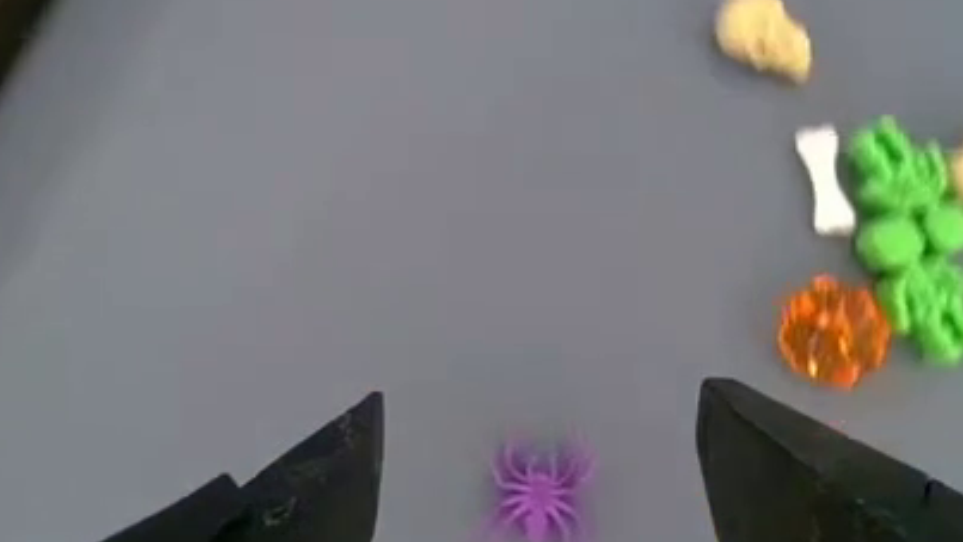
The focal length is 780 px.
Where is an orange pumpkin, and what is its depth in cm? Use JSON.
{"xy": [832, 333], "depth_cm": 17.4}
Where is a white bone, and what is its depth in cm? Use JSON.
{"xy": [820, 180], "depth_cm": 18.4}
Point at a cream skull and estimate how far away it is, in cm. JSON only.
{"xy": [763, 32], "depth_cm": 18.4}
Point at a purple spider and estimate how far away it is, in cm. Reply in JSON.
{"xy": [536, 493], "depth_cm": 17.5}
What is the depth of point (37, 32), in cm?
19.8
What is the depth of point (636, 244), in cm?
18.7
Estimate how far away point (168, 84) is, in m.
0.195
